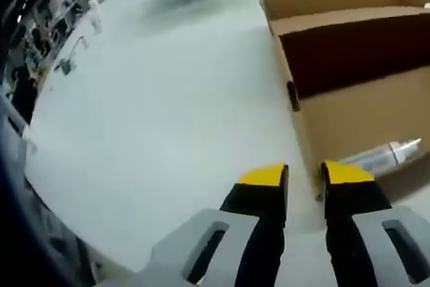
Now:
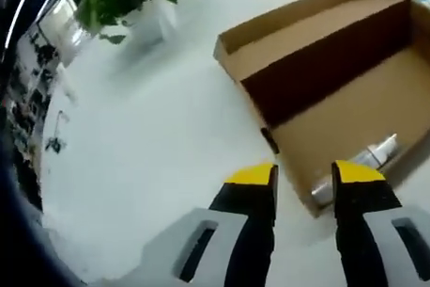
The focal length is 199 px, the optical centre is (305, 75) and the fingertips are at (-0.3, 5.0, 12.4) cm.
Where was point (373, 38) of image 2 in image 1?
[414, 39]
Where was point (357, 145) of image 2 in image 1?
[378, 139]
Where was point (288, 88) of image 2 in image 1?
[323, 62]
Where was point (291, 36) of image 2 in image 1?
[336, 15]
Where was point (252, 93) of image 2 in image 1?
[287, 51]
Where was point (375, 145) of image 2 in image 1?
[397, 143]
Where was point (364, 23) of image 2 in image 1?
[409, 21]
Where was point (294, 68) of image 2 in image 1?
[334, 41]
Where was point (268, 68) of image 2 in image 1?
[309, 31]
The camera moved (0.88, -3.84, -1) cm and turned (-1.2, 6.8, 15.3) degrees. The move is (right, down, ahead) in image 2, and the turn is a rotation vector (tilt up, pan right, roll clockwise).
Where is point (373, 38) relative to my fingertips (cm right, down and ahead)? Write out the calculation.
Same point in image 1: (414, 39)
Lens distortion: too large to triangulate
Depth by eye ≈ 28.3 cm
Right of the camera ≈ 10.1 cm
Down from the camera ≈ -5.6 cm
Offset = (right, down, depth) - fingertips = (10.1, -5.6, 28.3) - (-0.3, 5.0, 12.4) = (10.4, -10.6, 15.9) cm
Between the fingers? no
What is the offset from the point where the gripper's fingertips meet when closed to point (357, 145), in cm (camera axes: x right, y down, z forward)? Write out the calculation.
Same point in image 1: (378, 139)
Lens distortion: small
Without the rotation = (378, 139) rotated by (1.2, -6.8, -15.3) degrees = (365, 115)
Parallax in y = 115 - 145 = -30 px
Pixels from centre = 115 - 75 = 40 px
Depth = (focal length * move down - pixels from centre * move ahead) / parallax = (199 * (-3.84) - 40 * (-1)) / (-30) = (-764.16 - (-40)) / (-30) = -724.16 / (-30) = 24.1 cm
Right of the camera ≈ 6.7 cm
Down from the camera ≈ 9.1 cm
Offset = (right, down, depth) - fingertips = (6.7, 9.1, 24.1) - (-0.3, 5.0, 12.4) = (7.0, 4.1, 11.7) cm
Between the fingers? no
